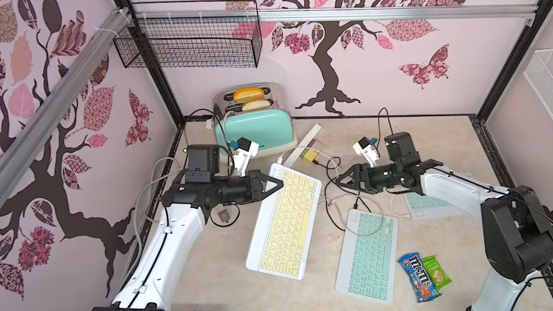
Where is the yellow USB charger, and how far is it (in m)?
(309, 155), 1.089 m
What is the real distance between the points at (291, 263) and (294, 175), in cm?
20.6
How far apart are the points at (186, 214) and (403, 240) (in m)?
0.63
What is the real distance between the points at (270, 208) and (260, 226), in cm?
4.7
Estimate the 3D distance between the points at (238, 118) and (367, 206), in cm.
48.2
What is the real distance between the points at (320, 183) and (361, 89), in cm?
50.7
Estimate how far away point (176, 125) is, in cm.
125.1
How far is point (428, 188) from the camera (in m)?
0.67
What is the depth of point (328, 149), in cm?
114.4
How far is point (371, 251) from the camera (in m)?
0.89
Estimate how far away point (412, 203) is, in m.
1.00
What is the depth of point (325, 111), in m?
1.26
